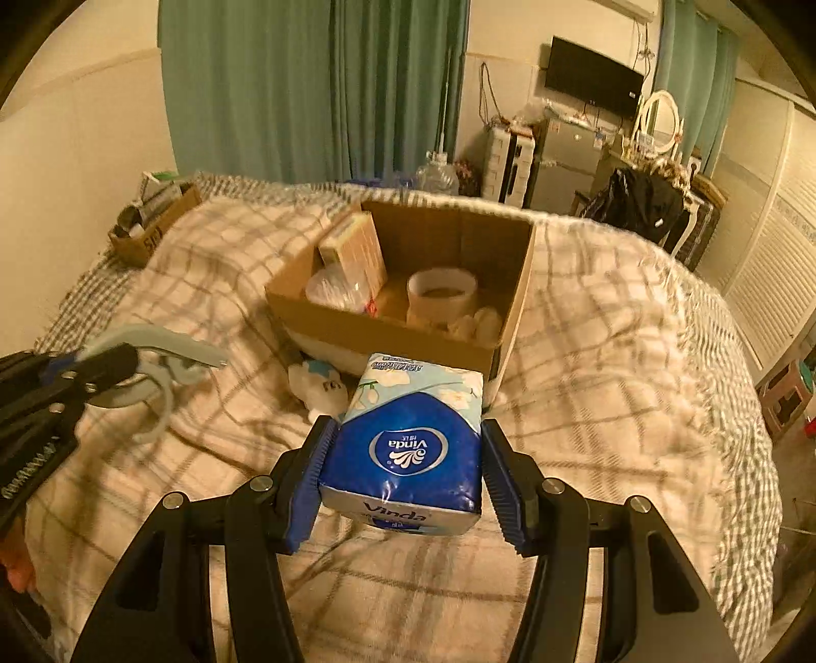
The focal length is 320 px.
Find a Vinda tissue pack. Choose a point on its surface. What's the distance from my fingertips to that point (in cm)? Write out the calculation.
Where the fingertips would meet: pixel (409, 428), depth ≈ 12.9 cm
Vinda tissue pack: pixel (403, 461), depth ≈ 9.1 cm
Forward = object depth - fingertip depth = 9.1 - 12.9 = -3.8 cm
Right of the fingertips ≈ -0.2 cm
Down from the fingertips ≈ 0.0 cm
Total distance = sqrt(forward^2 + right^2 + down^2) = sqrt((-3.8)^2 + (-0.2)^2 + 0.0^2) = 3.8 cm
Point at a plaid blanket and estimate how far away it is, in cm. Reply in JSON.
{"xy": [627, 392], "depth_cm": 20.2}
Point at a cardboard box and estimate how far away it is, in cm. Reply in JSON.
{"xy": [417, 238], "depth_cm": 33.6}
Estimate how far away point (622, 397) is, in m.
0.201
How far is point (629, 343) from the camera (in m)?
0.253
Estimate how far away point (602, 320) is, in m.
0.264
